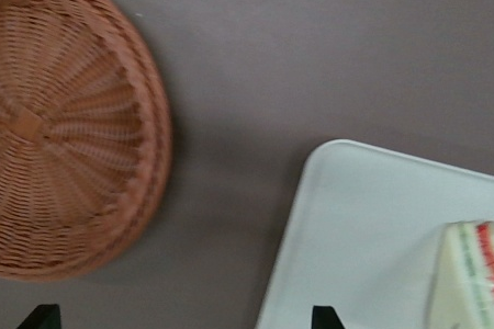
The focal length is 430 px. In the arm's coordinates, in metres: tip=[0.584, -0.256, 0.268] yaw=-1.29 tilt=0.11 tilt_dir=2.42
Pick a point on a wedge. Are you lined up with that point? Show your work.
Wedge: at (478, 298)
Where the gripper would land: (232, 167)
Gap right in the image ≈ 0.219 m
Gap up in the image ≈ -0.105 m
Image right, in the arm's axes = (cos(yaw), sin(yaw)) = (cos(-1.29), sin(-1.29)) = (0.277, -0.961)
Image up, in the arm's axes = (-sin(yaw), cos(yaw)) = (0.961, 0.277)
Move = gap right × image right + gap up × image up = 0.219 × (0.277, -0.961) + (-0.105) × (0.961, 0.277) = (-0.040, -0.240) m
Goal = tip + move = (0.584, -0.256) + (-0.040, -0.240) = (0.544, -0.496) m
Length of the move = √((-0.040)² + (-0.240)²) = 0.243 m
Lined up (within 0.02 m)? 0.243 ≥ 0.02, so no
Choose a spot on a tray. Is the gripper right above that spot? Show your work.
Tray: at (361, 235)
Where the gripper would land: (232, 167)
Gap right in the image ≈ 0.130 m
Gap up in the image ≈ -0.069 m
Image right, in the arm's axes = (cos(yaw), sin(yaw)) = (cos(-1.29), sin(-1.29)) = (0.277, -0.961)
Image up, in the arm's axes = (-sin(yaw), cos(yaw)) = (0.961, 0.277)
Move = gap right × image right + gap up × image up = 0.130 × (0.277, -0.961) + (-0.069) × (0.961, 0.277) = (-0.030, -0.144) m
Goal = tip + move = (0.584, -0.256) + (-0.030, -0.144) = (0.554, -0.400) m
Length of the move = √((-0.030)² + (-0.144)²) = 0.147 m
Lined up (within 0.02 m)? 0.147 ≥ 0.02, so no
